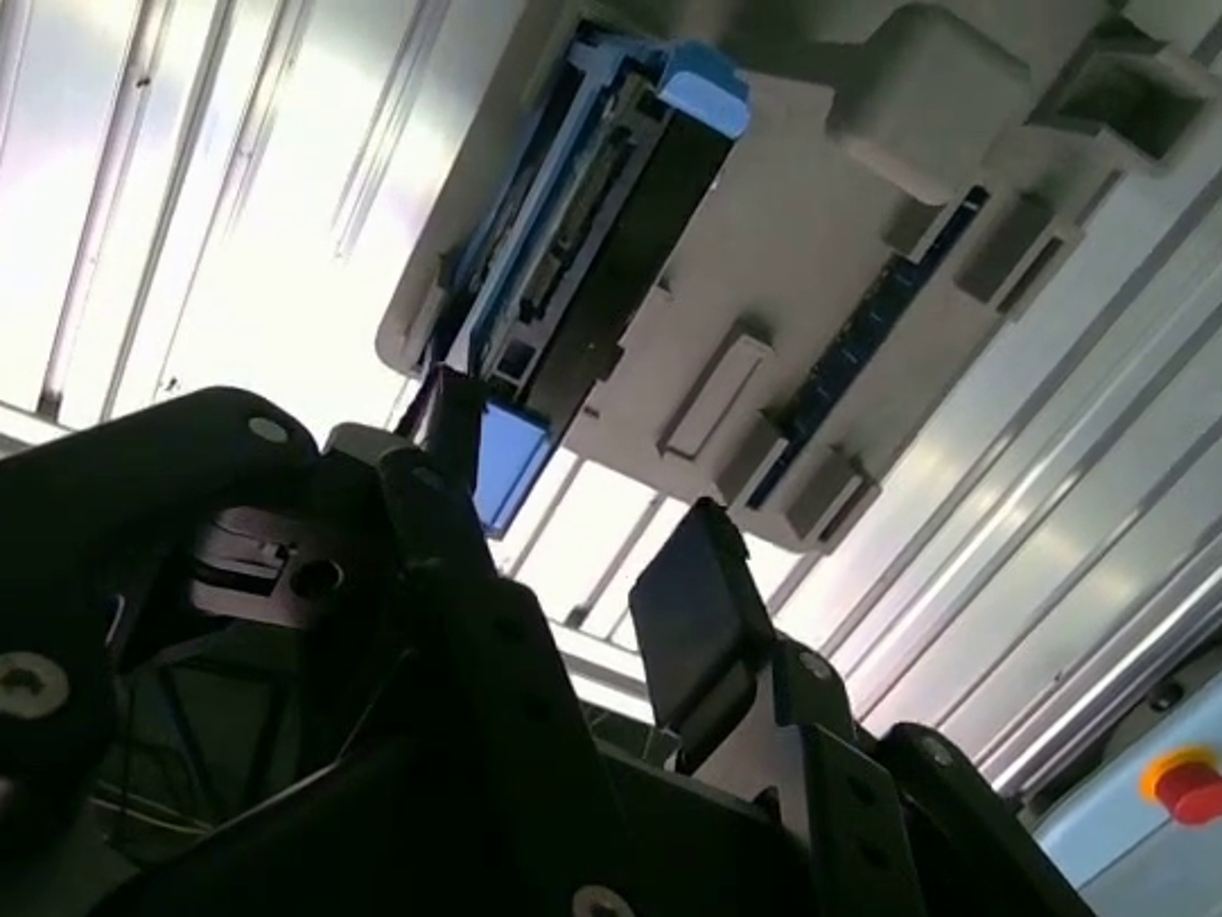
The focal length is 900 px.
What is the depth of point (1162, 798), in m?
0.42
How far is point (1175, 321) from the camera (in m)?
0.35
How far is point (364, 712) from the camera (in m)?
0.10
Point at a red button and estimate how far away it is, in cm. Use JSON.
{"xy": [1193, 791], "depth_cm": 40.5}
